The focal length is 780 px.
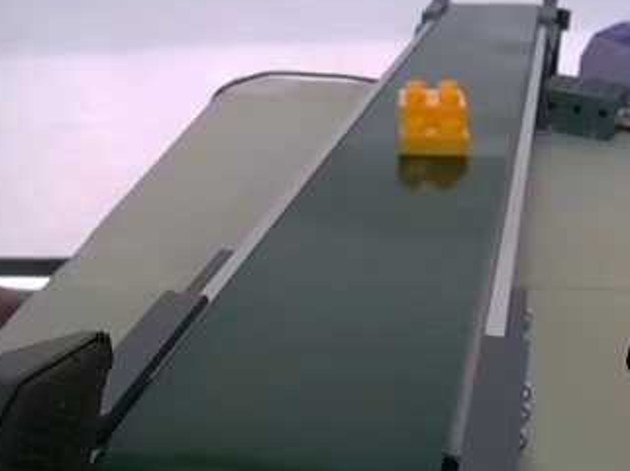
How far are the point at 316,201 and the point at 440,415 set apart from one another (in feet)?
0.467

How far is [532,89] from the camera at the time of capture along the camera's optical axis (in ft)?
1.507

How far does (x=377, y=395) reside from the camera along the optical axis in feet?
0.624

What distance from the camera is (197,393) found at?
192mm

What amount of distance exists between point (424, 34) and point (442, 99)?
0.820 feet

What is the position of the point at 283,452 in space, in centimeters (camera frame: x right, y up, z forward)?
(-0.7, -4.9, 17.2)

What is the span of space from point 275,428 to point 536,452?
0.131 meters

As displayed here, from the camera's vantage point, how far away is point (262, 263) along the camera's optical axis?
0.855 feet

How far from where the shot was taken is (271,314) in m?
0.228

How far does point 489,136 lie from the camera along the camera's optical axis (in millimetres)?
377

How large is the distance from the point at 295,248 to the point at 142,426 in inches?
4.13

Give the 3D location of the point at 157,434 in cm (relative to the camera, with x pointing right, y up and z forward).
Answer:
(-3.7, -4.7, 17.8)

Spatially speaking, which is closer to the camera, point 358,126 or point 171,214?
point 358,126

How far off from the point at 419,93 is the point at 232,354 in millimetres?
209

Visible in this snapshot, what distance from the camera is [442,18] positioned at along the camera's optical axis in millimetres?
667

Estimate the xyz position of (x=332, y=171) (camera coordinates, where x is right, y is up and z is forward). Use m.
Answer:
(0.008, 0.027, 0.339)

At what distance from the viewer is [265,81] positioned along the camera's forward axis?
0.742 metres

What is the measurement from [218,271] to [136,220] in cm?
25.9

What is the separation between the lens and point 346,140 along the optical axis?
374 millimetres
